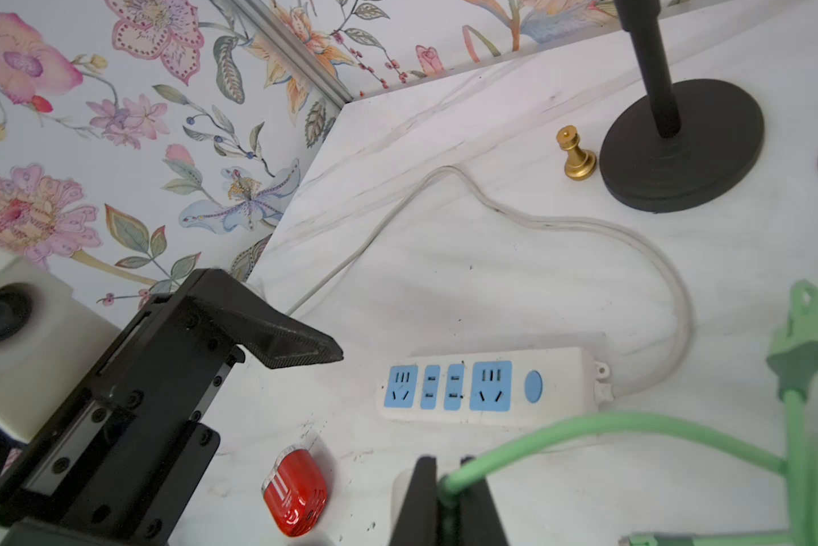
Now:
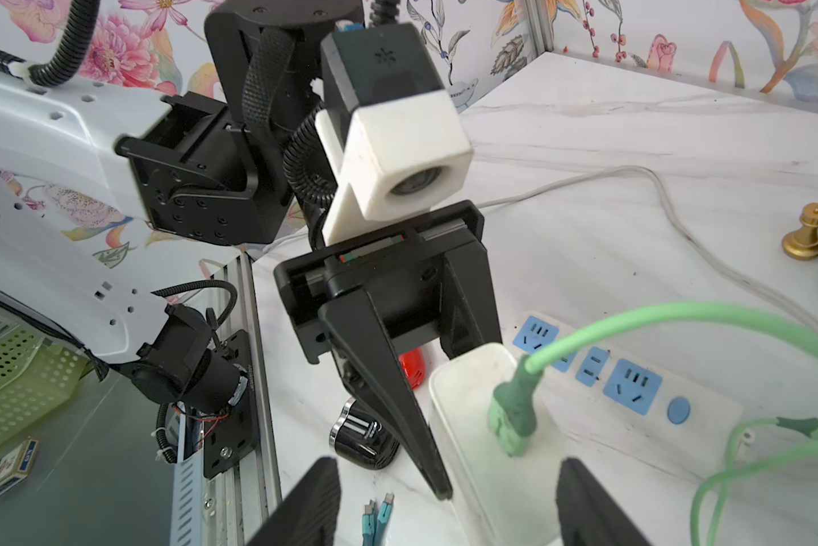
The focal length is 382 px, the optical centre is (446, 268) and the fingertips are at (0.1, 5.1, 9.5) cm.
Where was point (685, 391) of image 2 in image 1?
[533, 362]
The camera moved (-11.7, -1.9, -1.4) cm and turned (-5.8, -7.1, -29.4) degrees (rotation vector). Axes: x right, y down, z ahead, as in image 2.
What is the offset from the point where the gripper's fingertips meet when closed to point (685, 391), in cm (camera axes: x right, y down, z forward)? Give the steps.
Match in image 1: (533, 362)
Lens distortion: small
With the camera's turn undone = (533, 362) rotated by (5.8, 7.1, 29.4) degrees = (531, 368)
Disparity in x = 531 - 685 = -154 px
Pixels from centre = 531 - 446 = 85 px
Depth = (focal length × move right - pixels from centre × move ahead) / disparity = (382 × (-11.7) - 85 × (-1.4)) / (-154) = (-4469.4 - (-119)) / (-154) = -4350.4 / (-154) = 28.2 cm
Right of the camera ≈ 17.7 cm
Down from the camera ≈ 8.5 cm
From the fingertips = (right, down, depth) - fingertips = (17.7, 8.5, 28.2) - (0.1, 5.1, 9.5) = (17.6, 3.4, 18.7) cm
Would the fingertips close on that exact spot? no
